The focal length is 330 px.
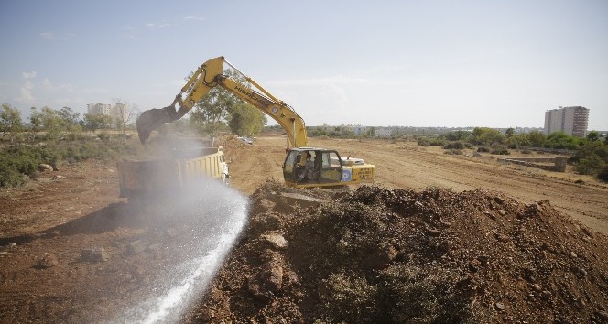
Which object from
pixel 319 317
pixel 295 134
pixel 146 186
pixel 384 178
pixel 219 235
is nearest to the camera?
pixel 319 317

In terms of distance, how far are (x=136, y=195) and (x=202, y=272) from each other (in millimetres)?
4797

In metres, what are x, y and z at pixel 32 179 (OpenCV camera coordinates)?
(-13.73, 0.90, 16.52)

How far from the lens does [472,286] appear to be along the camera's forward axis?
4957 millimetres

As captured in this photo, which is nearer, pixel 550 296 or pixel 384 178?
pixel 550 296

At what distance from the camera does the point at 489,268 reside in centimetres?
546

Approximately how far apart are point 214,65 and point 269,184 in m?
4.98

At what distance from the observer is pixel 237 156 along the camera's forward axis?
3070cm

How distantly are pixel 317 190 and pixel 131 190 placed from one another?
5687mm

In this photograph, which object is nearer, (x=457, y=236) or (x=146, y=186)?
(x=457, y=236)

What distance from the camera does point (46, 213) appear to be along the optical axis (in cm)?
1124

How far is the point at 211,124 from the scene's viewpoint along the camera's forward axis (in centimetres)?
2830

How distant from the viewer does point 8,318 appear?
17.8 feet

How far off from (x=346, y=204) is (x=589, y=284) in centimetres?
441

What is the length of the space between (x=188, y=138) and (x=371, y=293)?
28868 millimetres

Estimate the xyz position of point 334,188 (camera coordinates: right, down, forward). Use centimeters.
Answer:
(108, 92, 1152)

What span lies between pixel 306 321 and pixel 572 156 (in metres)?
33.4

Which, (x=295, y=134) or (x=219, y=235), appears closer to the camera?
(x=219, y=235)

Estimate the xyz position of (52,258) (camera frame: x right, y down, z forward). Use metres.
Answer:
(-5.67, 2.18, 7.37)

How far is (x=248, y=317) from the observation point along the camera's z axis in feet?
16.9

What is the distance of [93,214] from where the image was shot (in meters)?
11.0

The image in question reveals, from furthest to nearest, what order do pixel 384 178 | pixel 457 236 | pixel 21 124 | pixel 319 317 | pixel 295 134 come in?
pixel 21 124 → pixel 384 178 → pixel 295 134 → pixel 457 236 → pixel 319 317

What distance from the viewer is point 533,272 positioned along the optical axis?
220 inches
